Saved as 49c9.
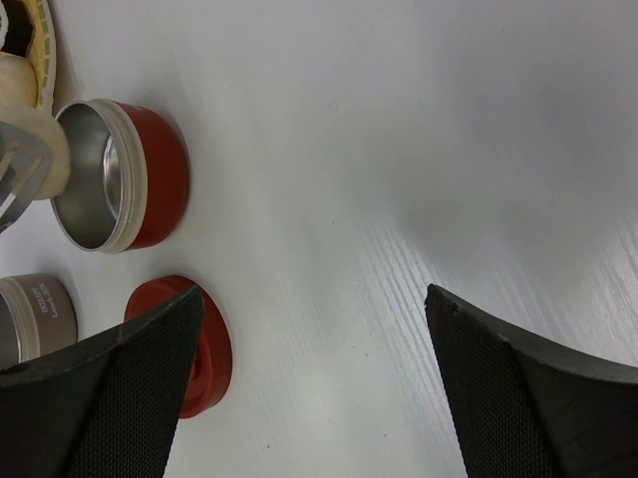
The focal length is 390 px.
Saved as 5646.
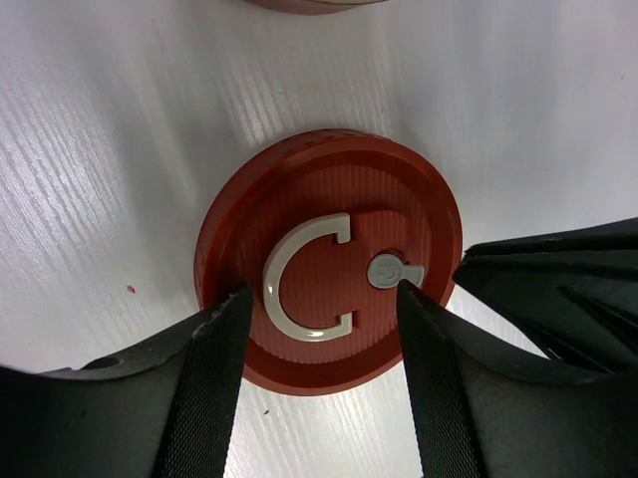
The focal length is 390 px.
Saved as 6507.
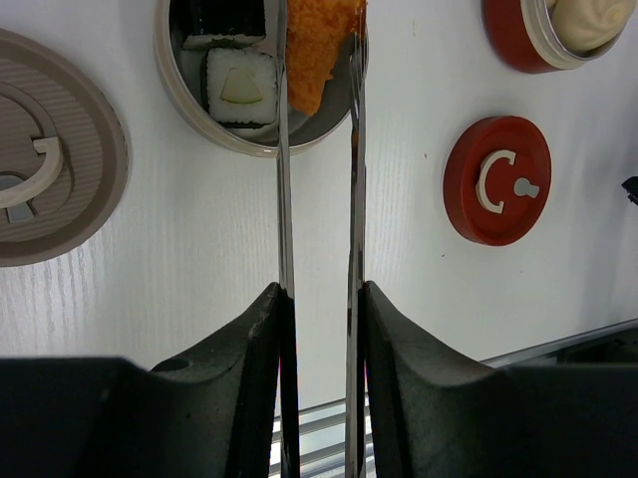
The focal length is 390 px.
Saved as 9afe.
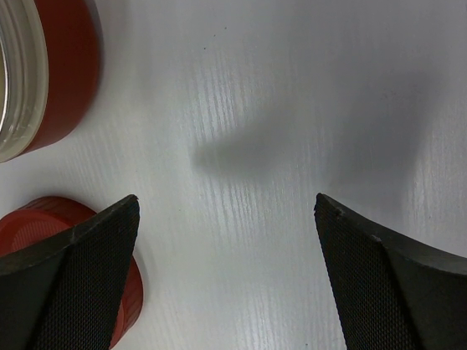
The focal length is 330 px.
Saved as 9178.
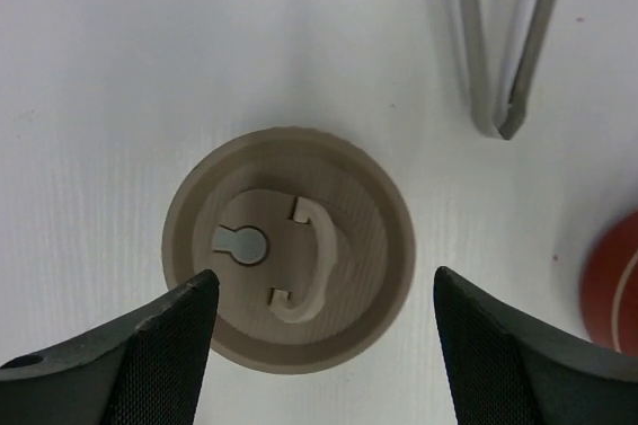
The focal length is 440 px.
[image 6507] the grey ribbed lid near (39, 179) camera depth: 7 inches
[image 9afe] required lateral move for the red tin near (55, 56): left
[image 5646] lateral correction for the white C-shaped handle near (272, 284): left
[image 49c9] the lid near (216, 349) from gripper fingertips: 7 inches
